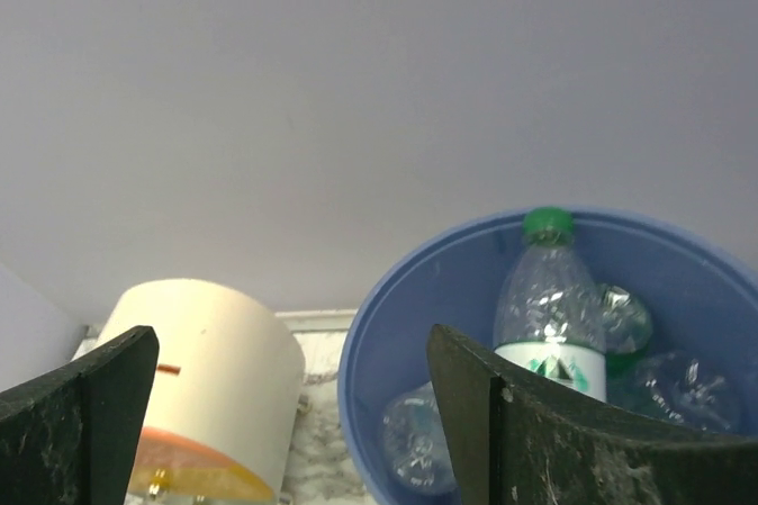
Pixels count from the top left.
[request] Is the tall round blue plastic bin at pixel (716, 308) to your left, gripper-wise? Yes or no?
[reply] no
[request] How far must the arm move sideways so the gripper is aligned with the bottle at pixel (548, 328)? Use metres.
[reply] Approximately 0.147 m to the right.
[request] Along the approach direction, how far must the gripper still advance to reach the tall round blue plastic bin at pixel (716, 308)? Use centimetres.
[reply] Something like 8.2 cm.
